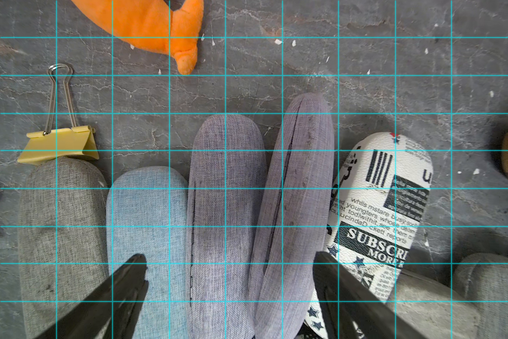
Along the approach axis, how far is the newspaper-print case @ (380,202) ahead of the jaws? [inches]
2.0

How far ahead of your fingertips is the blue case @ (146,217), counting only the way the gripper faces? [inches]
1.7

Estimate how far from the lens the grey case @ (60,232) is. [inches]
5.5

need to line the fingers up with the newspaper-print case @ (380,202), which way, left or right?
right

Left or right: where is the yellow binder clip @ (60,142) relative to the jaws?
left

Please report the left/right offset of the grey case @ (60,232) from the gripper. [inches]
left 4.9

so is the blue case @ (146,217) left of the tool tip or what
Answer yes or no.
yes

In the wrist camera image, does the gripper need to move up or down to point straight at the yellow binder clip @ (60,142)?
up

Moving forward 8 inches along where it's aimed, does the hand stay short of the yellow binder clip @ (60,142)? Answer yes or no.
no

